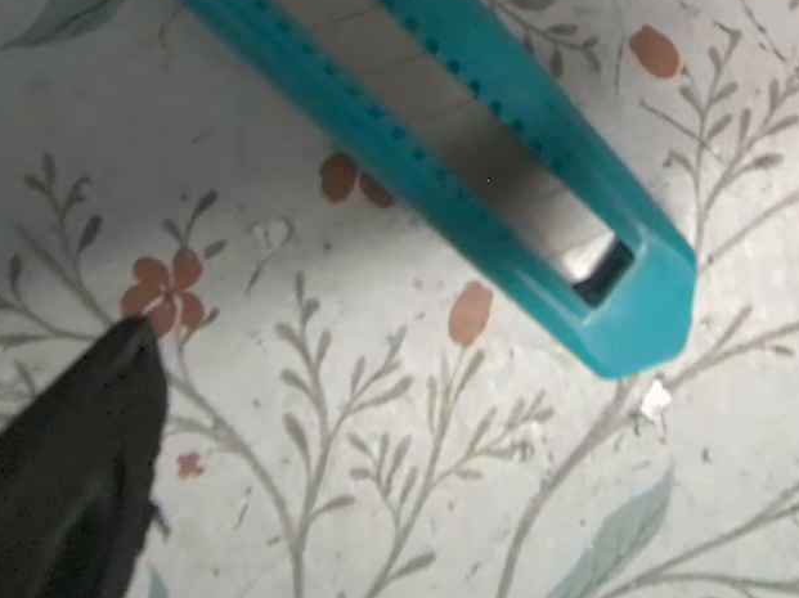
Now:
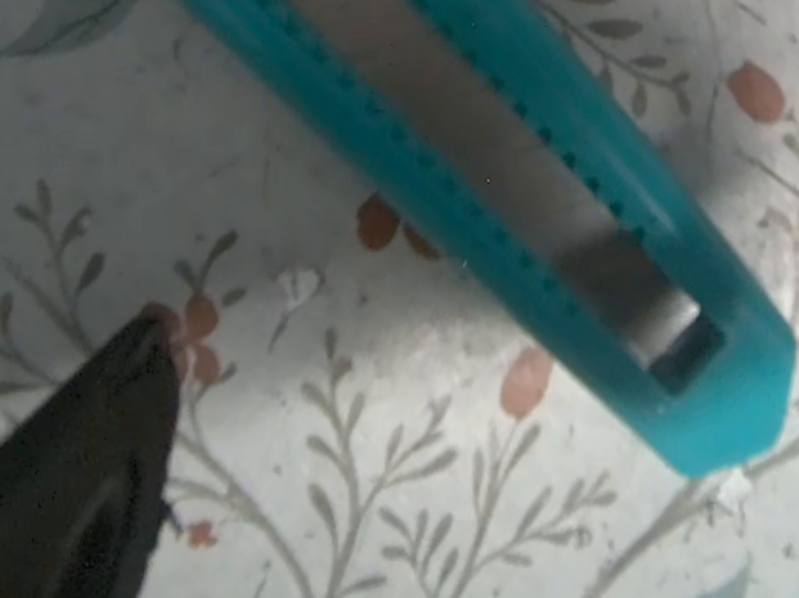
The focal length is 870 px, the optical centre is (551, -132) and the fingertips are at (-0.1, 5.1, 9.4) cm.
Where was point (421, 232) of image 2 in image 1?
[377, 180]
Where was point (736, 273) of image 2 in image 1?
[647, 208]
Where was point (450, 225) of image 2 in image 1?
[402, 172]
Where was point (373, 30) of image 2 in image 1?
[329, 4]
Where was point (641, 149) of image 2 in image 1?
[560, 104]
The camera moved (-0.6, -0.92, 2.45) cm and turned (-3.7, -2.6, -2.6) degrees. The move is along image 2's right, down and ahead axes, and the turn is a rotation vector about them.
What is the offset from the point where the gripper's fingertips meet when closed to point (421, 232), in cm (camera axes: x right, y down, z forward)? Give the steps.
Match in image 1: (377, 180)
Lens distortion: small
Corrected for the turn = (377, 180) rotated by (3.7, 2.6, 2.6) degrees = (409, 109)
Disparity in y = 109 - 232 = -123 px
Pixels from centre = 109 - (-132) = 241 px
Depth = (focal length * move down - pixels from centre * move ahead) / disparity = (870 * (-0.92) - 241 * 2.45) / (-123) = (-800.4 - 590.45) / (-123) = -1390.85 / (-123) = 11.3 cm
Right of the camera ≈ -1.7 cm
Down from the camera ≈ 4.4 cm
Offset = (right, down, depth) - fingertips = (-1.7, 4.4, 11.3) - (-0.1, 5.1, 9.4) = (-1.6, -0.7, 1.9) cm
Between the fingers? no
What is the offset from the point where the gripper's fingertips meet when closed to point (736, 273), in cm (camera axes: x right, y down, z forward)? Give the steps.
Match in image 1: (647, 208)
Lens distortion: small
Corrected for the turn = (647, 208) rotated by (3.7, 2.6, 2.6) degrees = (670, 151)
Disparity in y = 151 - 273 = -122 px
Pixels from centre = 151 - (-132) = 283 px
Depth = (focal length * move down - pixels from centre * move ahead) / disparity = (870 * (-0.92) - 283 * 2.45) / (-122) = (-800.4 - 693.35) / (-122) = -1493.75 / (-122) = 12.2 cm
Right of the camera ≈ 2.6 cm
Down from the camera ≈ 5.3 cm
Offset = (right, down, depth) - fingertips = (2.6, 5.3, 12.2) - (-0.1, 5.1, 9.4) = (2.7, 0.2, 2.8) cm
Between the fingers? no
